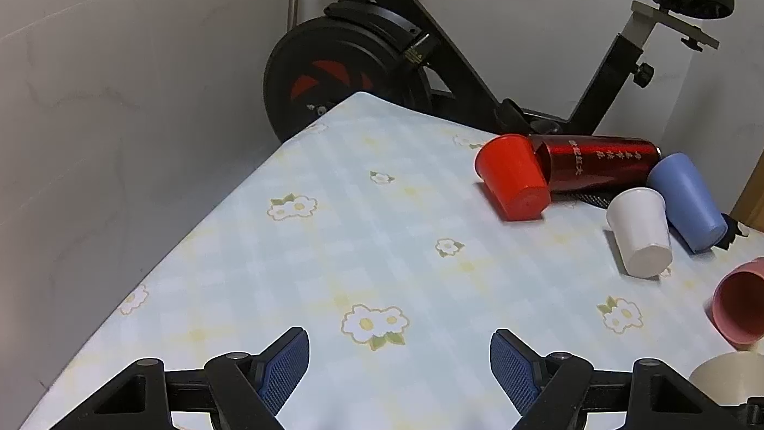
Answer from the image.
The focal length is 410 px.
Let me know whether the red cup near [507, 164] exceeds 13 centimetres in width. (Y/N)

N

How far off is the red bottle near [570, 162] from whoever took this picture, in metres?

0.372 metres

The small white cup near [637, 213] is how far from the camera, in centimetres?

32.0 centimetres

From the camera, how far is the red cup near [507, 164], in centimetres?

35.7 centimetres

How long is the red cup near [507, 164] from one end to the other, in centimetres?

8.2 centimetres

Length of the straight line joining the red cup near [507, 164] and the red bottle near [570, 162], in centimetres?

7.3 centimetres

